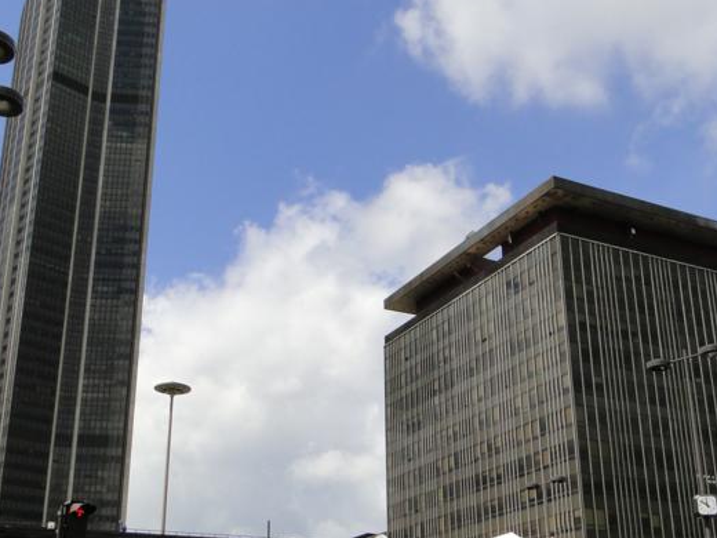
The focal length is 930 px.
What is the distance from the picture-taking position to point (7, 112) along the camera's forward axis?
49.1 feet

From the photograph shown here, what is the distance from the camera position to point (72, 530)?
1380 centimetres

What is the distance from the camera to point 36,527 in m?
42.7

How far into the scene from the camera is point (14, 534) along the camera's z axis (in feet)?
136
